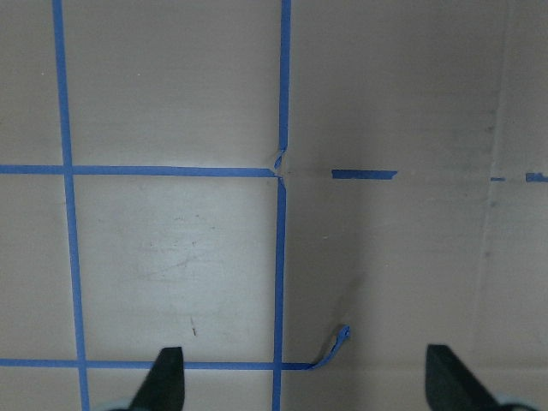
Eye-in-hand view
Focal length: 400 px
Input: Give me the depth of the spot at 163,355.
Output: ~0.135 m
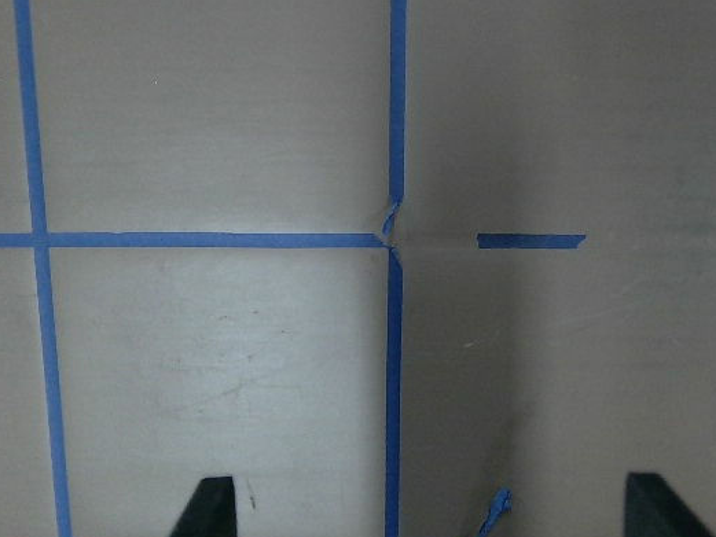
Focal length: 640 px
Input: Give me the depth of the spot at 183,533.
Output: ~0.121 m
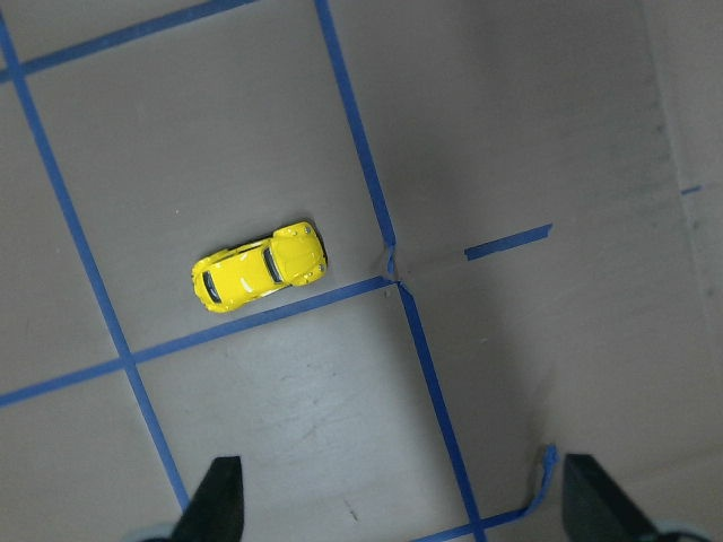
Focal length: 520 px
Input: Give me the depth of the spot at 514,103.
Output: ~0.415 m
